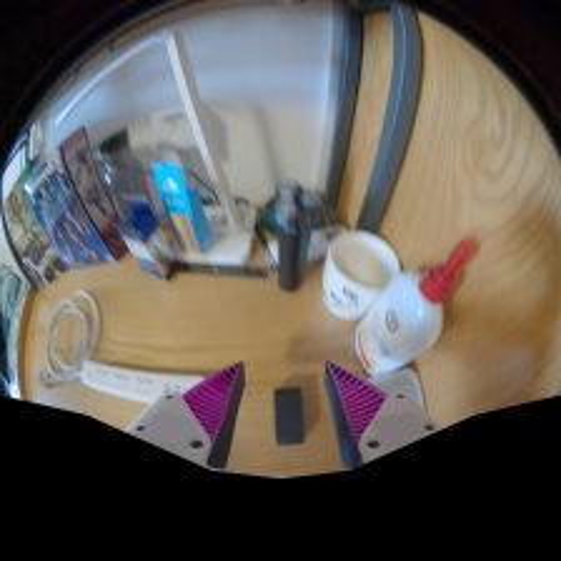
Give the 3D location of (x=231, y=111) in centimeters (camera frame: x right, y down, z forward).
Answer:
(-9.4, -32.2, 31.7)

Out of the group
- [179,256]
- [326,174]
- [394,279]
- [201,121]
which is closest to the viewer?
[394,279]

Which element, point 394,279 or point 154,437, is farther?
point 394,279

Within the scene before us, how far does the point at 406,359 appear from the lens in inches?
6.96

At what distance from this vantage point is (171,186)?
0.244 metres

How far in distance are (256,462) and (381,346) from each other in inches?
7.86

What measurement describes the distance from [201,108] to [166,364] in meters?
0.360

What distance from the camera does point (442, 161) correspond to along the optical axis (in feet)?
0.477

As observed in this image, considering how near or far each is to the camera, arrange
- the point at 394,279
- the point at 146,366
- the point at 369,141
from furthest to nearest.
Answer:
the point at 369,141 > the point at 146,366 > the point at 394,279

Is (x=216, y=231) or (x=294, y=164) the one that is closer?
(x=216, y=231)

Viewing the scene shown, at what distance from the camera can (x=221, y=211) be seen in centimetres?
39.5

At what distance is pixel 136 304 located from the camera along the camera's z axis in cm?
31.2

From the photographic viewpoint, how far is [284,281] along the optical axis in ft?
1.039

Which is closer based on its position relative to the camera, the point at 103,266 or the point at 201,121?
the point at 201,121

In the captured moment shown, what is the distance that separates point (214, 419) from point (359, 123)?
0.435 meters

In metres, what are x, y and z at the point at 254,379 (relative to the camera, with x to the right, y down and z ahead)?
(-0.034, 0.125, 0.255)

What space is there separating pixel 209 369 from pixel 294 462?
163 mm

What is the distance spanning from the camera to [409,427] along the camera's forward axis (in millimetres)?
64

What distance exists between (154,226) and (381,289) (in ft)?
1.027

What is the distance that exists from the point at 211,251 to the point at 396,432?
0.349 metres

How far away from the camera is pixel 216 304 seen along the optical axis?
12.56 inches

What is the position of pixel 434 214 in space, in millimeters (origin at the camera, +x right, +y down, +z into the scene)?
(161, -69, 180)

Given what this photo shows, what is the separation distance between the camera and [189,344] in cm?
27.9
